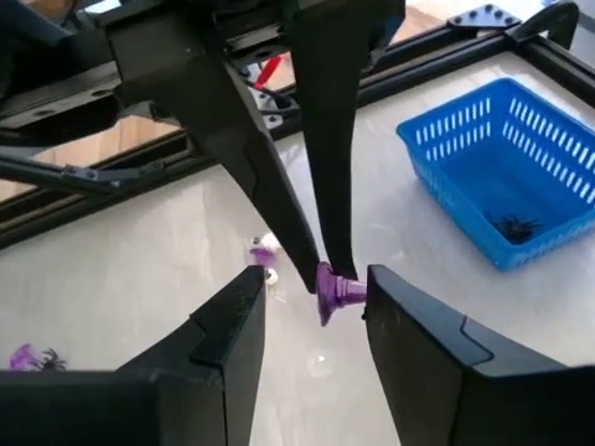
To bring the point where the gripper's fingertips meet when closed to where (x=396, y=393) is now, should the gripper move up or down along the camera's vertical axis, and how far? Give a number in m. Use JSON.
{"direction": "down", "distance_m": 0.019}

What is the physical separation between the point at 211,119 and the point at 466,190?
12.17 inches

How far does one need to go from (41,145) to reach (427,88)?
0.426 metres

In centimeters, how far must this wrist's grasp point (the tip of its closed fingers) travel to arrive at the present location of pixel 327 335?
21.9

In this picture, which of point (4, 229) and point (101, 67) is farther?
point (4, 229)

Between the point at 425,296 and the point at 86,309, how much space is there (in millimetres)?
393

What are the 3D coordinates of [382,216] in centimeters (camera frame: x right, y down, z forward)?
(7.8, -0.6, 37.4)

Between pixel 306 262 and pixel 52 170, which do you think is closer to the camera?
pixel 306 262

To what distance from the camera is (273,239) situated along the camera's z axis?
37.7 centimetres

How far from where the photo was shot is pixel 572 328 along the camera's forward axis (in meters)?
0.278

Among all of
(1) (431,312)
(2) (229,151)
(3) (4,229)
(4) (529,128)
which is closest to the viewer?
(1) (431,312)

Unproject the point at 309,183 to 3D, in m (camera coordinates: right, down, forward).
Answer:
(0.012, -0.041, 0.422)

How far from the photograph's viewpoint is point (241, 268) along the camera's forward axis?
0.377m

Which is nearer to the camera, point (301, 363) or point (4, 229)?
point (301, 363)

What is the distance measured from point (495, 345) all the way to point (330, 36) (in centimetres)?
7.7

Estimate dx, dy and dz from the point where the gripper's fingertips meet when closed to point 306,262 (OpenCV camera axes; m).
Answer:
(-0.004, -0.006, 0.013)

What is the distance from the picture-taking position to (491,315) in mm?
296

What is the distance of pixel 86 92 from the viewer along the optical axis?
12.0 centimetres

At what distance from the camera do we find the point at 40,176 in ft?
1.422

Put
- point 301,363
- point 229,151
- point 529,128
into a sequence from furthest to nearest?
1. point 529,128
2. point 301,363
3. point 229,151

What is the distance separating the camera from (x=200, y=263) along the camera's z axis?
1.290ft

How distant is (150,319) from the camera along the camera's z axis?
0.367m

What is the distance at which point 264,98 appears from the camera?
0.496 m

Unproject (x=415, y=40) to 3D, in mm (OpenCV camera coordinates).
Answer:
(147, -228, 504)

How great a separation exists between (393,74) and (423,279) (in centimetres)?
27.0

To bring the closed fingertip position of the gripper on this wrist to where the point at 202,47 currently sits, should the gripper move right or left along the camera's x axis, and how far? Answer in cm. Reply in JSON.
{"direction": "left", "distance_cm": 3.1}

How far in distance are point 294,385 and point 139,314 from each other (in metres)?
0.168
